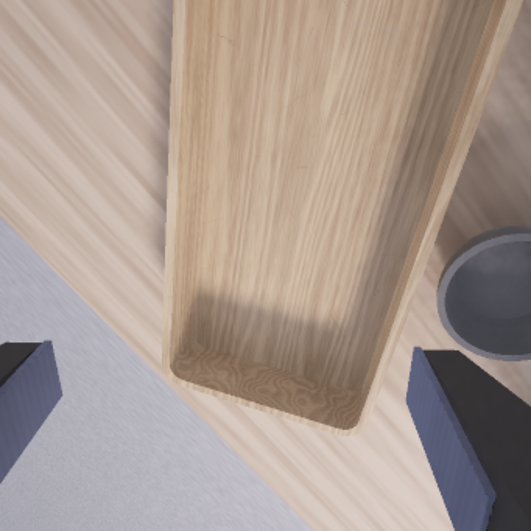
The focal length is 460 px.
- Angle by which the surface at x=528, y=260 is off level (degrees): 0
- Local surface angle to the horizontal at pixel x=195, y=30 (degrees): 90
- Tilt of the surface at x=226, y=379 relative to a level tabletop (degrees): 90
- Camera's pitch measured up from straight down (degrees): 31
